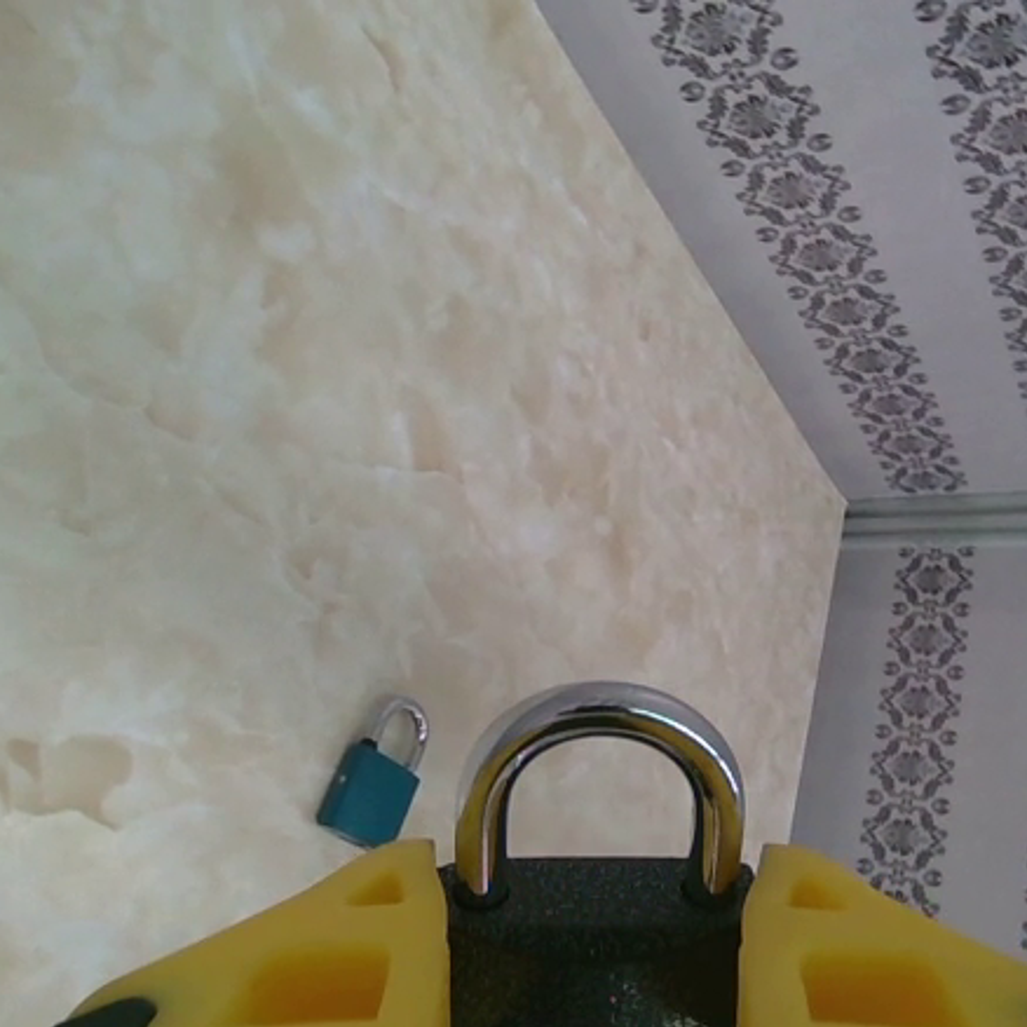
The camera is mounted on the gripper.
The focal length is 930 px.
**Question:** How far does the black padlock at column 592, row 967 lie from the point of view of this shot? Report lengths in m. Just the number.
**Answer:** 0.087

**Question:** Okay, and how long is the small blue padlock at column 369, row 798? Report lengths in m. Just the number.
**Answer:** 0.062

